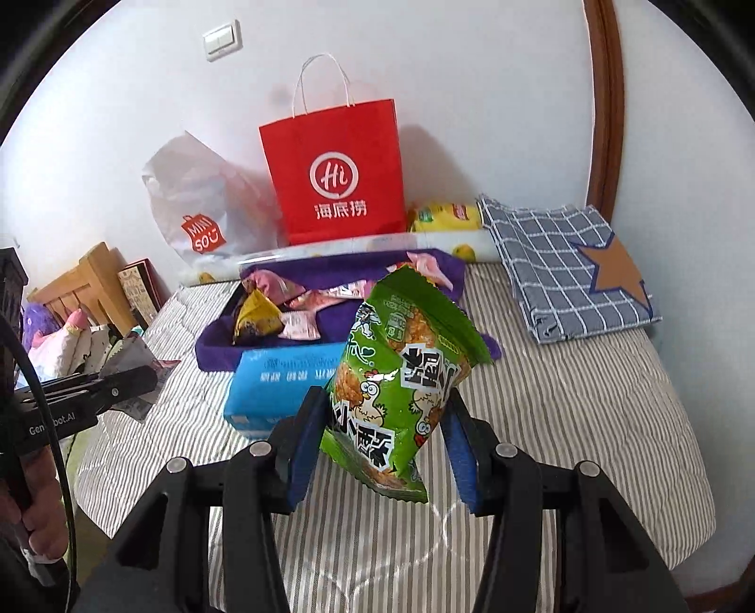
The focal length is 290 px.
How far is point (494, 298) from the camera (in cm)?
41.0
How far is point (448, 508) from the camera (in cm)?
21.1
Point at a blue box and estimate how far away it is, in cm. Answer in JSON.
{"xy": [271, 382], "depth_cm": 26.1}
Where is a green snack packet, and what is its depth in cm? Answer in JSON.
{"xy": [413, 345], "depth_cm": 9.3}
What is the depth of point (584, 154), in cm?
46.2
